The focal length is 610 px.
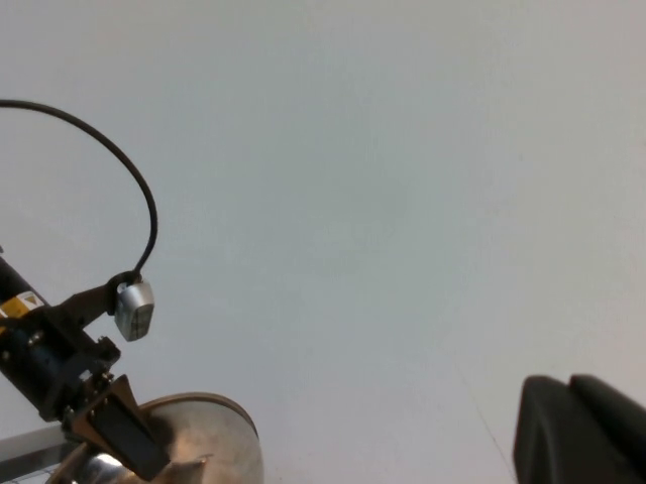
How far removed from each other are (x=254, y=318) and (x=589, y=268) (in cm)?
37.4

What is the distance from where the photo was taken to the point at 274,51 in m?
0.655

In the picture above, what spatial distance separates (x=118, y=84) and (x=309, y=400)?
1.442 feet

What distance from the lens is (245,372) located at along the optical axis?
753 mm

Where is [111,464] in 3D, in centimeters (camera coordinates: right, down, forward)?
(-14.1, 14.1, 41.6)

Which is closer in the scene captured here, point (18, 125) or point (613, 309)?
point (613, 309)

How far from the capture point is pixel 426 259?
62.3cm

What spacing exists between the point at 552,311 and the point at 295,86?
346 millimetres

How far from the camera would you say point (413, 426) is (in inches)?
25.77

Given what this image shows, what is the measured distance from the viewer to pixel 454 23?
22.56 inches

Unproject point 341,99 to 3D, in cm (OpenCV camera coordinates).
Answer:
(2.1, -16.2, 63.6)

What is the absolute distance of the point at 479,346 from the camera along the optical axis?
61.0cm

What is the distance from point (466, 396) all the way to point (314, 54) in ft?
1.262

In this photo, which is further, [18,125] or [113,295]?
[18,125]

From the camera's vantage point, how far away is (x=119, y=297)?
0.476 m

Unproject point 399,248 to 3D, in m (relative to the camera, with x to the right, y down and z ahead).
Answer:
(0.081, -0.007, 0.635)

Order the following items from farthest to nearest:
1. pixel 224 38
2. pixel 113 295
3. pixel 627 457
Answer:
pixel 224 38
pixel 113 295
pixel 627 457

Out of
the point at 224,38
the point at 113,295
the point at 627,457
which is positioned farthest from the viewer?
the point at 224,38

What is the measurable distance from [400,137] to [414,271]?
13.7cm

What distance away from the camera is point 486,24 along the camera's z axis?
56.0 centimetres

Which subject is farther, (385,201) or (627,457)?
(385,201)

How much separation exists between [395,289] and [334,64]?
242 millimetres

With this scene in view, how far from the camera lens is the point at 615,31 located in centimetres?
51.5
